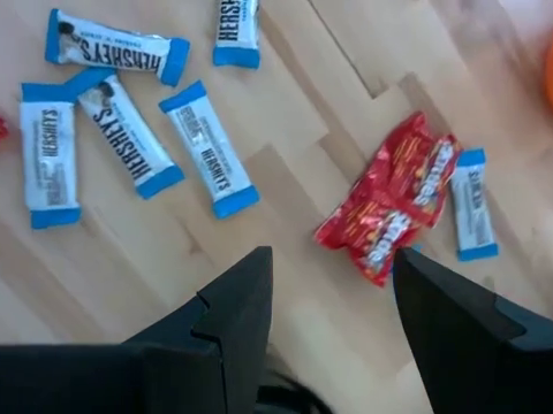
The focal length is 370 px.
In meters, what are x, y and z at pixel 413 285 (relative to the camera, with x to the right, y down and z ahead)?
(0.034, 0.020, 0.091)

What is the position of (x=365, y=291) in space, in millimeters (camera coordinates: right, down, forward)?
(73, 69, 302)

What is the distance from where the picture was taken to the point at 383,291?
30.3 centimetres

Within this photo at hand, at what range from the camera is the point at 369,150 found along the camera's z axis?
29.5 cm

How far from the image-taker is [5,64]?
261 mm

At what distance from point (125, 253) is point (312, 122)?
0.168 meters

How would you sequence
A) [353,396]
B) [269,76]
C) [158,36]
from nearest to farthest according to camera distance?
[158,36], [269,76], [353,396]

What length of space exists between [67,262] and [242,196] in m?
0.129

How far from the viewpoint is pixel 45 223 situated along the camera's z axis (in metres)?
0.261

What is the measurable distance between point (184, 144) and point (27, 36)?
0.123 meters

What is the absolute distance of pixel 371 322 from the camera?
0.304m

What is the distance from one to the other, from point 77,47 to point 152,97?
0.052 m

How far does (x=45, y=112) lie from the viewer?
0.838 ft

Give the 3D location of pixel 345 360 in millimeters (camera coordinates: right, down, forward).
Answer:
(56, 126, 303)

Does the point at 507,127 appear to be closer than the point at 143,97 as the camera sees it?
No

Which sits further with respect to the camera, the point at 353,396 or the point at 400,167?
the point at 353,396

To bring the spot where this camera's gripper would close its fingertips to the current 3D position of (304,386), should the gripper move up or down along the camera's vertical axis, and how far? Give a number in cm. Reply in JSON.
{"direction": "down", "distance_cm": 12.7}

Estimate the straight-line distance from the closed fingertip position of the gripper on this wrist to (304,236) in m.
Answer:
0.185

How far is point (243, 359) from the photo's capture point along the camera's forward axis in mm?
72

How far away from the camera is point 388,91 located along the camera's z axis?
0.295 metres

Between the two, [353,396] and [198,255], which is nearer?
[198,255]

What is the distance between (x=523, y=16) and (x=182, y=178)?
319mm

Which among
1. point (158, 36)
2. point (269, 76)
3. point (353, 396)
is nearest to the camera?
point (158, 36)

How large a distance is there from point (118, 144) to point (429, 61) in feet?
0.813

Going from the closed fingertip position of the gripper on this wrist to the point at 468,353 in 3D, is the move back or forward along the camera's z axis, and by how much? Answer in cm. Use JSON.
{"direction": "back", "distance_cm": 4.0}

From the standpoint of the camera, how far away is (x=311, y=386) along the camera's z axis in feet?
0.986

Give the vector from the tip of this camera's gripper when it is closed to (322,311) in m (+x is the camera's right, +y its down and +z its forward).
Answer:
(0.017, 0.065, 0.190)
